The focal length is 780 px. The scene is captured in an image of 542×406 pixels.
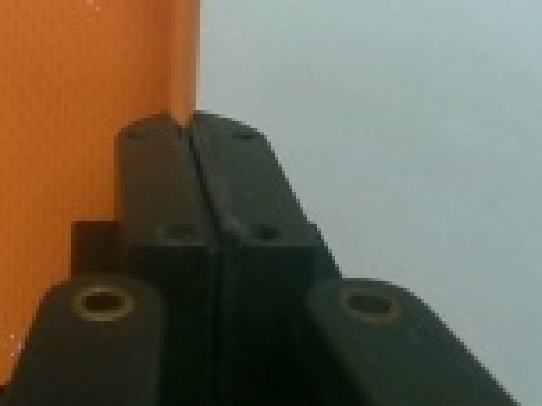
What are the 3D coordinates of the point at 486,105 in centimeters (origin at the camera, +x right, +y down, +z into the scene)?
(7.4, -3.6, 29.4)

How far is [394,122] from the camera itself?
0.939 ft

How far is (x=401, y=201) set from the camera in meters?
0.269

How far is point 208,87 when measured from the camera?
29.0cm

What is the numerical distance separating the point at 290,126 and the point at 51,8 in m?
0.180

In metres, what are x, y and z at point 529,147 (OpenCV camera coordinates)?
(0.085, -0.020, 0.285)

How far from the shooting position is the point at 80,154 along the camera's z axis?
107mm

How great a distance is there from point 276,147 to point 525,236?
83 millimetres

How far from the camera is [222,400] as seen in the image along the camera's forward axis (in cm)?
7.1

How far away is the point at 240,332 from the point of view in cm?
7.1

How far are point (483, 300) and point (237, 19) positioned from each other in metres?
0.139

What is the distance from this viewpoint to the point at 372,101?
0.954ft

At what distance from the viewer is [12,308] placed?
0.345 feet

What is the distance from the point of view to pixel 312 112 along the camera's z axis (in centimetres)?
28.6

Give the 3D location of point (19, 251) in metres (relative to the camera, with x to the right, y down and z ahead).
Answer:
(-0.035, 0.007, 0.105)
